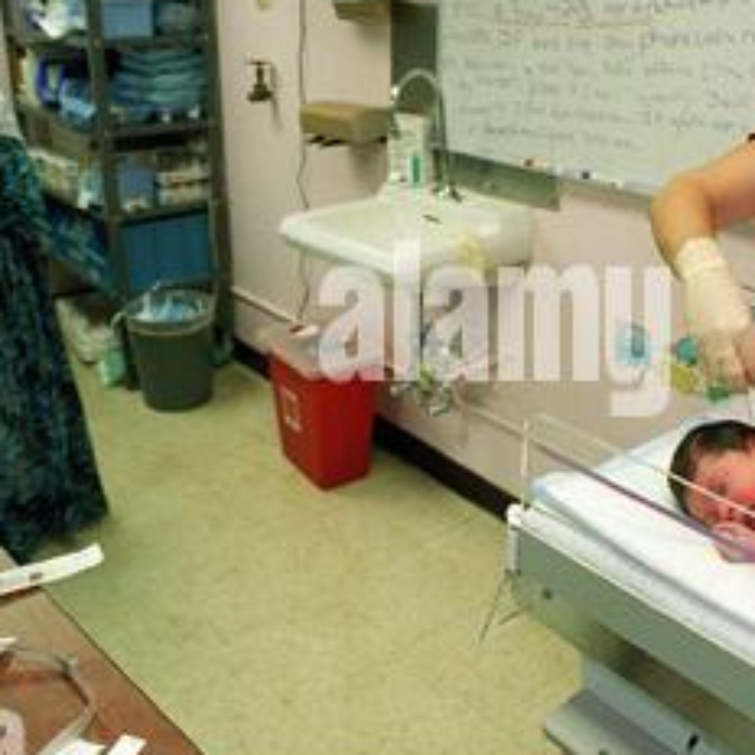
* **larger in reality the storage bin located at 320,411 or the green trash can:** The storage bin
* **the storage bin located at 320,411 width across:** 0.25 metres
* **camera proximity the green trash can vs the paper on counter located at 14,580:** The paper on counter
